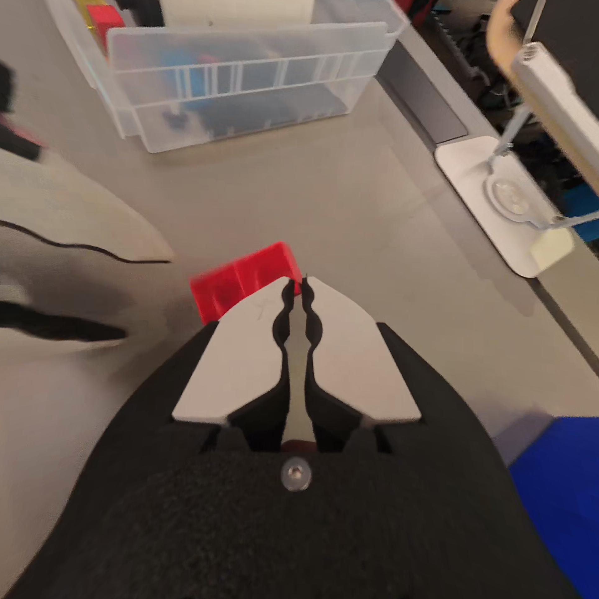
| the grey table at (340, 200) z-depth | 0.30 metres |
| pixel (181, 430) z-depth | 0.06 metres |
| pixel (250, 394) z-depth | 0.07 metres |
